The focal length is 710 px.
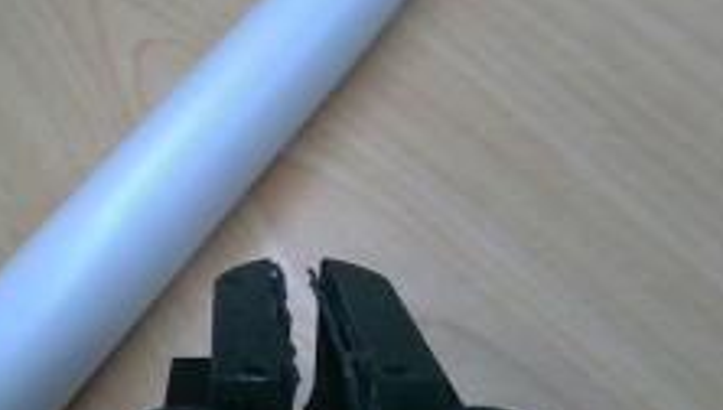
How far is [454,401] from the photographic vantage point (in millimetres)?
78

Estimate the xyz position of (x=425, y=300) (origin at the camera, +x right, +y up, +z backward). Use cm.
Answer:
(1.2, -1.9, -13.8)

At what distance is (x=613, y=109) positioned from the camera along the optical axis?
0.163 m

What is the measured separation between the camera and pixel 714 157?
0.156 m

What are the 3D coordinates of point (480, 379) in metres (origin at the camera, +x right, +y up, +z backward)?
(0.021, -0.031, -0.130)

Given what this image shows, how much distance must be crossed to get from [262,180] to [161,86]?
0.128 ft

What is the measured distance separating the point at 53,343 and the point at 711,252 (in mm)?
123

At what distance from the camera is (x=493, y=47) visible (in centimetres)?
17.3

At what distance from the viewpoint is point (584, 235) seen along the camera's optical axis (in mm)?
146

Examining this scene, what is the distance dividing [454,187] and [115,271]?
0.233 ft

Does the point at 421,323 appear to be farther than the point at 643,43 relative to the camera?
No

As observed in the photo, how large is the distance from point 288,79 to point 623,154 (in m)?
0.070

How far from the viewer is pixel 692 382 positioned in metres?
0.131

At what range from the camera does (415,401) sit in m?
0.074

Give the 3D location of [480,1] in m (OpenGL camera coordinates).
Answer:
(0.027, 0.048, -0.181)

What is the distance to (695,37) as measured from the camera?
173mm

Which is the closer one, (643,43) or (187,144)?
(187,144)

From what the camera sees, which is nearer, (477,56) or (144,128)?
(144,128)

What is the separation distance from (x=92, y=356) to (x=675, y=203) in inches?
4.58

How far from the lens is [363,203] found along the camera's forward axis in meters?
0.150
